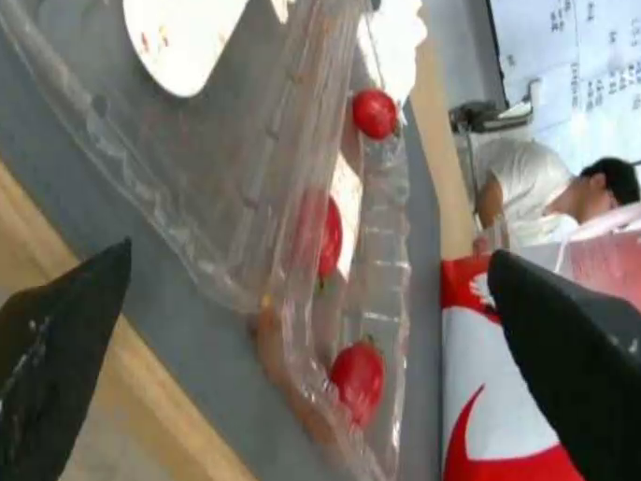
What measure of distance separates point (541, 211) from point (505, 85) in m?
1.064

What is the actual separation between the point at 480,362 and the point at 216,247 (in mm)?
333

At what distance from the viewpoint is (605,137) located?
122.16 inches

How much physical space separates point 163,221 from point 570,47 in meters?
3.439

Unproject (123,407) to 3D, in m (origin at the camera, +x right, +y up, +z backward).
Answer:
(-0.060, -0.038, -0.131)

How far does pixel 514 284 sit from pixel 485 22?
3.455 m

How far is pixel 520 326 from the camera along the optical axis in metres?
0.113

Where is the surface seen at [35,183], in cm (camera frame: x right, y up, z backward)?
(-6.9, 1.0, -10.4)

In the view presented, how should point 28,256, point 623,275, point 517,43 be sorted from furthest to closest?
point 517,43
point 623,275
point 28,256

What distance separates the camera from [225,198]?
0.558ft

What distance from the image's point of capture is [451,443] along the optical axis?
0.405m

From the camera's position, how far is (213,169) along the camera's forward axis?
6.54 inches

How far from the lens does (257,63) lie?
0.206m

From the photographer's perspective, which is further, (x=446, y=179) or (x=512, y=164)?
(x=512, y=164)

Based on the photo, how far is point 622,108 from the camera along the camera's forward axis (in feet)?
9.774

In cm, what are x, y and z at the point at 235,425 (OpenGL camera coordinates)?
(-3.1, -5.0, -15.8)

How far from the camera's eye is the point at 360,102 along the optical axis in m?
0.300

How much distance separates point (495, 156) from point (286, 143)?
2346mm

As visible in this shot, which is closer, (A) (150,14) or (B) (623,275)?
(A) (150,14)

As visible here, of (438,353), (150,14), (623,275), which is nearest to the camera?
(150,14)

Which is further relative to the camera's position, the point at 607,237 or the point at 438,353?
the point at 438,353

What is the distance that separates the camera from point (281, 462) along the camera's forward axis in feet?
0.594

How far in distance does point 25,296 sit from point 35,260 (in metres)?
0.017
